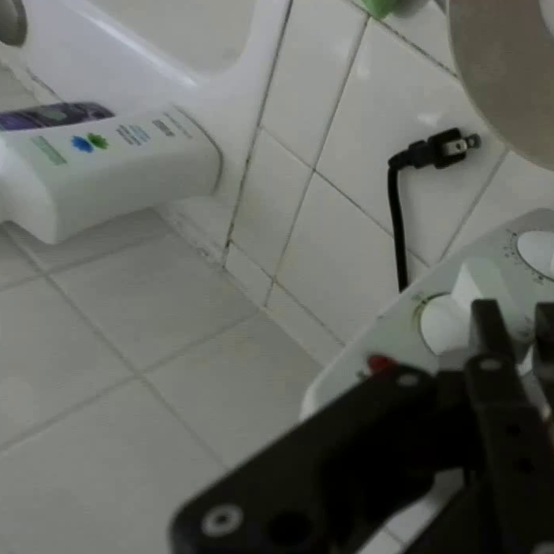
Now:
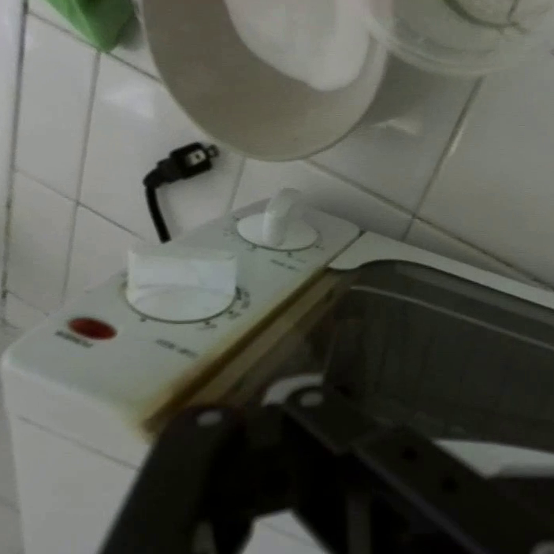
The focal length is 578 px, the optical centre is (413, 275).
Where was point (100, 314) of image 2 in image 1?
[395, 351]
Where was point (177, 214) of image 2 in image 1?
[416, 202]
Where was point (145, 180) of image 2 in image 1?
[391, 160]
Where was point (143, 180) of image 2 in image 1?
[388, 159]
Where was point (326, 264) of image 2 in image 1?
out of view
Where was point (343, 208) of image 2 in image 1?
out of view
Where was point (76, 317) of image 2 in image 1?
[373, 352]
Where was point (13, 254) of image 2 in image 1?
[243, 208]
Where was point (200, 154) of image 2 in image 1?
[461, 143]
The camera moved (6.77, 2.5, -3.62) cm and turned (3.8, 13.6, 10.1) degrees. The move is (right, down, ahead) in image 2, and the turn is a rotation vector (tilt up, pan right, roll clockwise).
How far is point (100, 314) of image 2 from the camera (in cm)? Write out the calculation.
Same point in image 1: (395, 351)
Lens distortion: small
Corrected for the turn = (395, 351) rotated by (-3.8, -13.6, -10.1) degrees = (272, 408)
Disparity in x = 272 - 100 = 172 px
Pixels from centre = 272 - 413 = -141 px
Depth = (focal length * move right - pixels from centre * move ahead) / disparity = (578 * 6.77 - (-141) * (-3.62)) / 172 = (3913.06 - 510.42) / 172 = 3402.64 / 172 = 19.8 cm
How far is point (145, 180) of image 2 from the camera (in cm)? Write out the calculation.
Same point in image 1: (391, 160)
Lens distortion: small
Corrected for the turn = (391, 160) rotated by (-3.8, -13.6, -10.1) degrees = (234, 214)
Disparity in x = 234 - 145 = 89 px
Pixels from centre = 234 - 413 = -179 px
Depth = (focal length * move right - pixels from centre * move ahead) / disparity = (578 * 6.77 - (-179) * (-3.62)) / 89 = (3913.06 - 647.98) / 89 = 3265.08 / 89 = 36.7 cm
